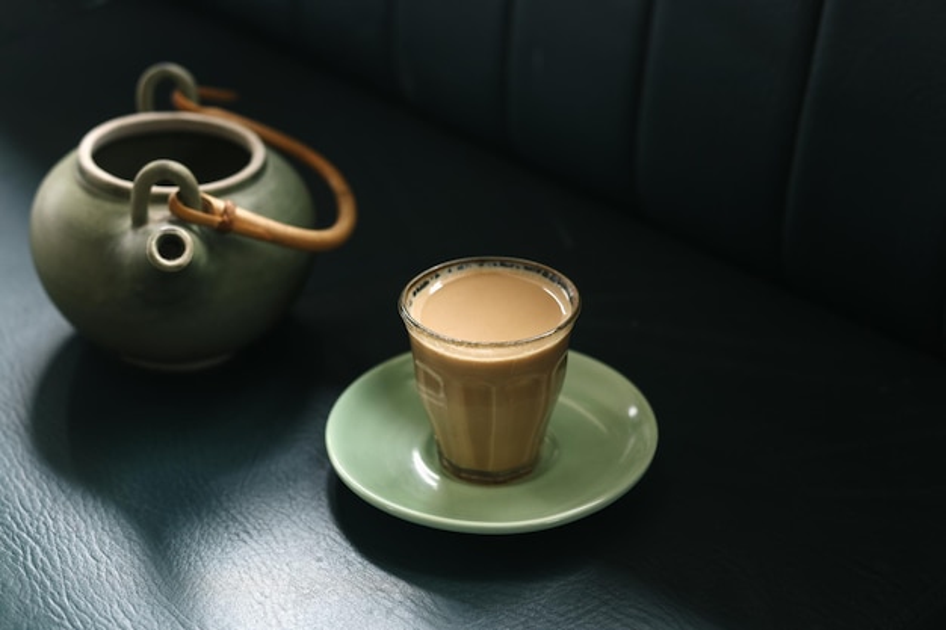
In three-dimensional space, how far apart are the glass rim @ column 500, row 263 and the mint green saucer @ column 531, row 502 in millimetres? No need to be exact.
109 mm
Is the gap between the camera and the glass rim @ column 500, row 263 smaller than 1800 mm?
yes
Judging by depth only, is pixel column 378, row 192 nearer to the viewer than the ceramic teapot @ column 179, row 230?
no
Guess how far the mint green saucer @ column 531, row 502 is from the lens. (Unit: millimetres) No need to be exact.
811 mm
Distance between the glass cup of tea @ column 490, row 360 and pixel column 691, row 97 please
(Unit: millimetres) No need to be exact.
236 mm
